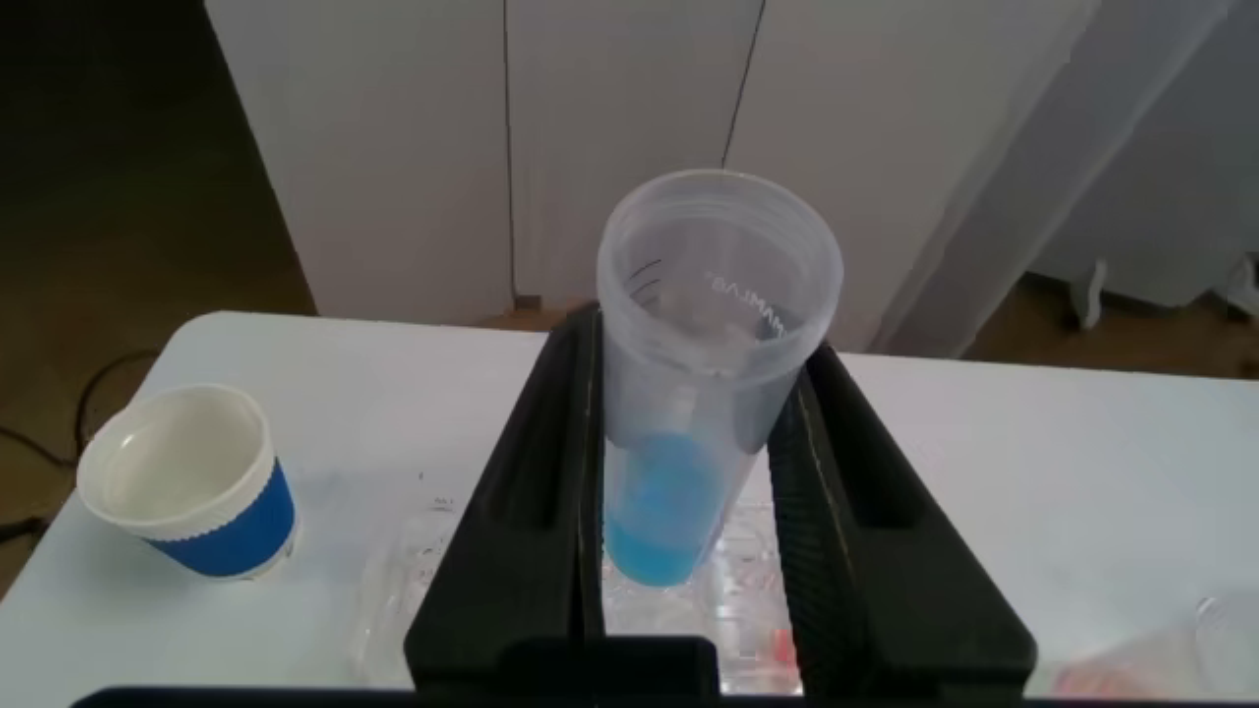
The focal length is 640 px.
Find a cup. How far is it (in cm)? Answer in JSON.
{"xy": [181, 474], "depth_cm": 29.5}
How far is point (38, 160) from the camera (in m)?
1.733
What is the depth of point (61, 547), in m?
0.342
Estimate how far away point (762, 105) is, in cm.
105.4
